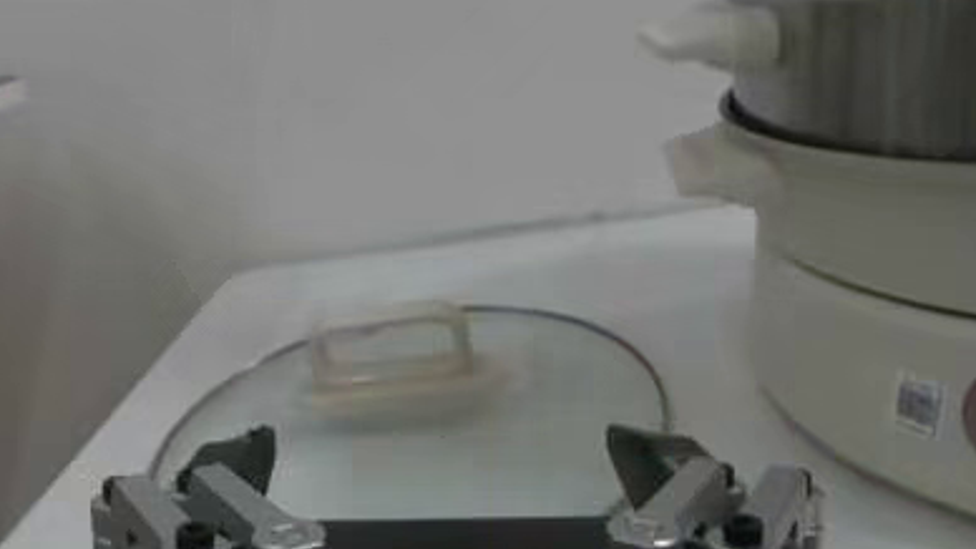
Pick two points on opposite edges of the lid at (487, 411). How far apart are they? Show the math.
True size: about 28.4 cm
Opposite edges: (192, 411), (665, 411)
Size in the image = 665 - 192 = 473 px
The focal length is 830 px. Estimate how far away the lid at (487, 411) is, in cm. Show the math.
Distance = focal length * true size / size in the image = 830 * 28.4 / 473 = 49.8 cm
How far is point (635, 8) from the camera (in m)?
0.663
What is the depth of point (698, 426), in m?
0.411
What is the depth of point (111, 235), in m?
0.798
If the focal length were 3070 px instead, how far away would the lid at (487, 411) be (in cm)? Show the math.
Distance = focal length * true size / size in the image = 3070 * 28.4 / 473 = 184.3 cm
